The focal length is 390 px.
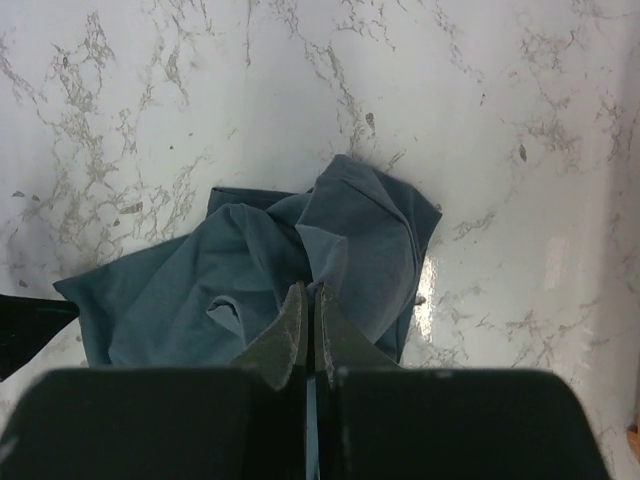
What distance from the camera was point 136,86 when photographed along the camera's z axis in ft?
1.196

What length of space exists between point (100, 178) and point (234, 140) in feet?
0.462

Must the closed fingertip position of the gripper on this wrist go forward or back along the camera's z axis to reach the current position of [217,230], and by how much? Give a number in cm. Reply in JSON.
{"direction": "forward", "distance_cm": 18.8}

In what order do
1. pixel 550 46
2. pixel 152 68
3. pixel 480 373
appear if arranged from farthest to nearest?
1. pixel 152 68
2. pixel 550 46
3. pixel 480 373

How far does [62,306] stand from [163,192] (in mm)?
137

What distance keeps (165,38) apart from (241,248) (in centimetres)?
20.8

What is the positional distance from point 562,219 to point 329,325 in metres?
0.298

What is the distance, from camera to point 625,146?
310mm

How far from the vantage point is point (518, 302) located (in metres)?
0.331

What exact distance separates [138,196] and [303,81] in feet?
0.621

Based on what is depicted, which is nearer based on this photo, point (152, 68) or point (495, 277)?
point (495, 277)

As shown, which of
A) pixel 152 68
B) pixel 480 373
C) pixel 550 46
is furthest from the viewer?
pixel 152 68

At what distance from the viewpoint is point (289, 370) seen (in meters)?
0.074

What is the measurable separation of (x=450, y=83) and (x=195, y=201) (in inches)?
9.75

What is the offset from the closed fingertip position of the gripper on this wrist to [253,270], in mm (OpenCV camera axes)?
(-52, 4, 180)

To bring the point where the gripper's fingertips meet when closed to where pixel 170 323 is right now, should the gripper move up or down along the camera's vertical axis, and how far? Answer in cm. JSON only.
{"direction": "down", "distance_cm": 5.2}

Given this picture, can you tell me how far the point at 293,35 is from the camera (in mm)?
340

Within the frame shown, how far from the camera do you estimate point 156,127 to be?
365 millimetres

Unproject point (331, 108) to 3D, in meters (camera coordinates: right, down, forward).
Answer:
(0.012, -0.115, 0.340)

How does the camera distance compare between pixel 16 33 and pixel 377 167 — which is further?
pixel 16 33

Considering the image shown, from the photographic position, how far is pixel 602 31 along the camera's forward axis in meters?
0.305

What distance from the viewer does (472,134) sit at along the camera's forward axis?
32.5 cm

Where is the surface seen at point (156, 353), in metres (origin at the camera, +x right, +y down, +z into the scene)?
(-0.141, 0.098, 0.340)

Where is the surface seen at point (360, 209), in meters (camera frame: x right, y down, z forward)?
(0.032, -0.023, 0.292)

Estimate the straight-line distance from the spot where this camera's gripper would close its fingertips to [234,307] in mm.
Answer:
181

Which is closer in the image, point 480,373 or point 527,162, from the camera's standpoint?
point 480,373

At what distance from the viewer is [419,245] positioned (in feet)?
1.076
